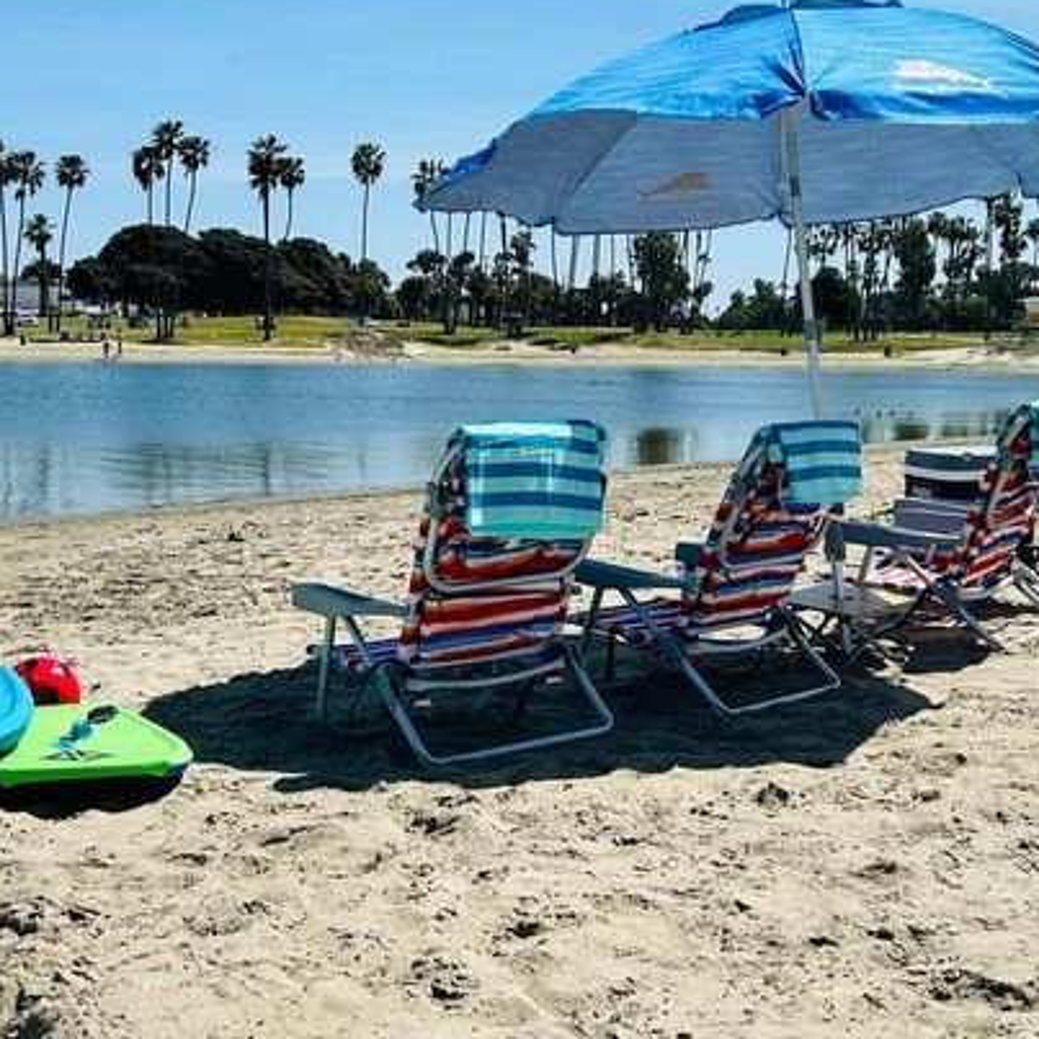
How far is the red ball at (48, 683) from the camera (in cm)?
571.5
